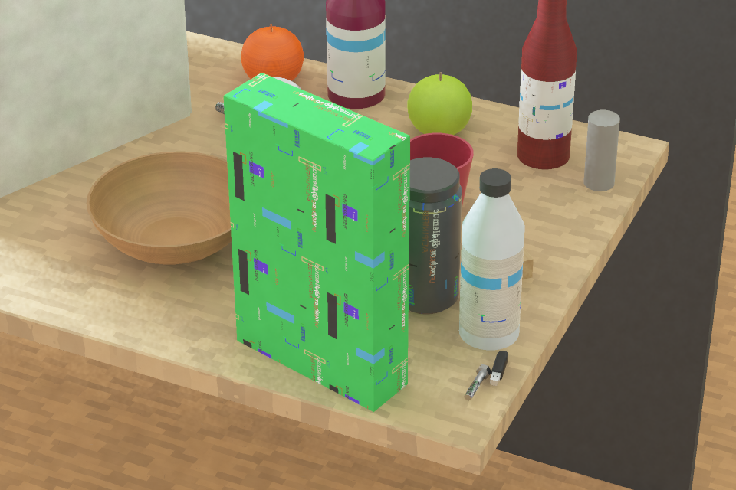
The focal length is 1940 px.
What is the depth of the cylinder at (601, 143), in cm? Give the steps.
True size ≈ 9.1 cm
Endpoints: (598, 191), (604, 110)
Apparent size = sqrt((604 - 598)^2 + (191 - 110)^2) = 81 px
Distance from the camera = focal length * true size / apparent size = 1940 * 9.1 / 81 = 218.0 cm
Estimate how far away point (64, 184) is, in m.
2.17
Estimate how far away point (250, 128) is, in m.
1.77
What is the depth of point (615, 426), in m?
2.91
